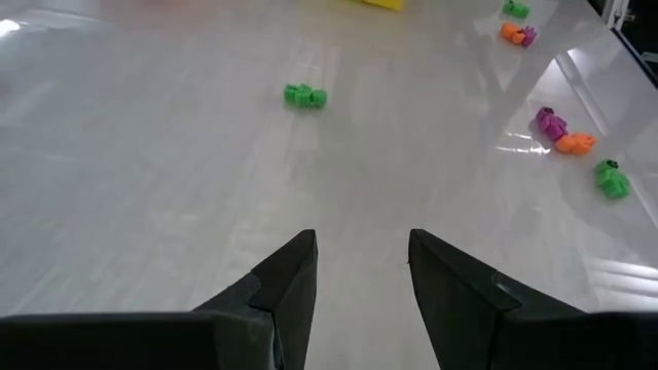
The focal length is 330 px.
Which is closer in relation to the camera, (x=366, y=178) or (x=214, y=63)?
(x=366, y=178)

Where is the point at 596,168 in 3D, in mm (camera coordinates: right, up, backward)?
(214, 16, -266)

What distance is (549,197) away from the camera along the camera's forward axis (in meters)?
0.243

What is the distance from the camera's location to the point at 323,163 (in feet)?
0.753

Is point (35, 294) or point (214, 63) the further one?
point (214, 63)

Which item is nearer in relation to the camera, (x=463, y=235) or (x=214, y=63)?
(x=463, y=235)

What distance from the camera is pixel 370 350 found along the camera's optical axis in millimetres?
156

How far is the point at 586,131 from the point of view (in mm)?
303

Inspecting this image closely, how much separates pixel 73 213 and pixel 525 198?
284 mm

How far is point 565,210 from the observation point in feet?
0.777

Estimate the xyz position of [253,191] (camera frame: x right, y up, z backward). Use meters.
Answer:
(-0.048, -0.002, -0.205)

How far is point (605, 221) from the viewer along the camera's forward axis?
0.236 meters

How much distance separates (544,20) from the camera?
1.485 feet

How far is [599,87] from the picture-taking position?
35.8 cm

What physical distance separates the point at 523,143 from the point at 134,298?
0.973 feet

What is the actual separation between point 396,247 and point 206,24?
28.5 cm

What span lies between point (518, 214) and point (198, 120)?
9.17 inches
